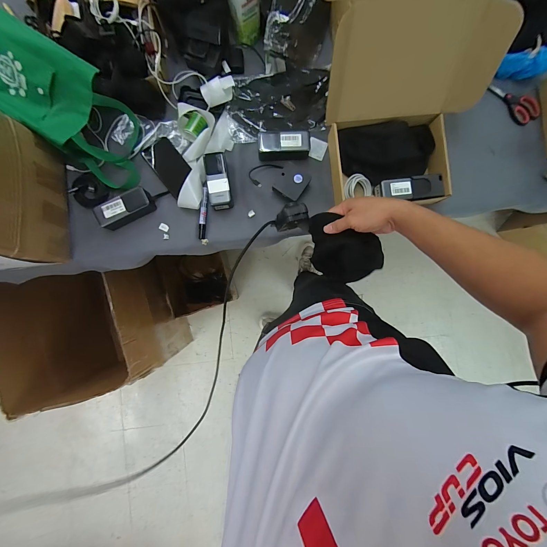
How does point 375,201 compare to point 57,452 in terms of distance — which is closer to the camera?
point 375,201

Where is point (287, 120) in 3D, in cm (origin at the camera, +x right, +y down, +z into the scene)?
(3.5, -39.2, 67.4)

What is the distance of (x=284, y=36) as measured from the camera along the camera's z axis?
61.7 cm

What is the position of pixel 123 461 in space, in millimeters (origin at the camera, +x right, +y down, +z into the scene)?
(-744, 934, 1306)

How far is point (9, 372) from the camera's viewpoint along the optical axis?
0.83 meters

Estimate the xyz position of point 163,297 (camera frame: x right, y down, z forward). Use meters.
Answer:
(-0.474, 0.102, 1.137)

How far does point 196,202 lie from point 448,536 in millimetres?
655

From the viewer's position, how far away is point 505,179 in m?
0.73

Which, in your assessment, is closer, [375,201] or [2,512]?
[375,201]

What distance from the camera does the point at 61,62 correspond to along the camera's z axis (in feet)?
1.78

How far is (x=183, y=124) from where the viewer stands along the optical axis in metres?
0.67

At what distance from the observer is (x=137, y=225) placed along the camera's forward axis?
2.269 feet

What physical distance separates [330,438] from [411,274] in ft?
4.34

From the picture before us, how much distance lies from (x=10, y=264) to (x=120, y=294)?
11.53 inches

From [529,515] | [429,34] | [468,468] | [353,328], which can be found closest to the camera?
[529,515]

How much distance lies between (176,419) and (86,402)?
451 millimetres

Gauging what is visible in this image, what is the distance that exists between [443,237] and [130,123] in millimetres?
759

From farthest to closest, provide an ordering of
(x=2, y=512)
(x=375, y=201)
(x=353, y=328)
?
1. (x=2, y=512)
2. (x=375, y=201)
3. (x=353, y=328)

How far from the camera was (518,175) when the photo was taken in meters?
0.72

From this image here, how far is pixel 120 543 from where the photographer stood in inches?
52.01

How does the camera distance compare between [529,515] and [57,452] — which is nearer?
[529,515]

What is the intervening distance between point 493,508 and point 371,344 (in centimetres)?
18.1

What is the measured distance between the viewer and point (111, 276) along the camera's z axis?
81.3 cm
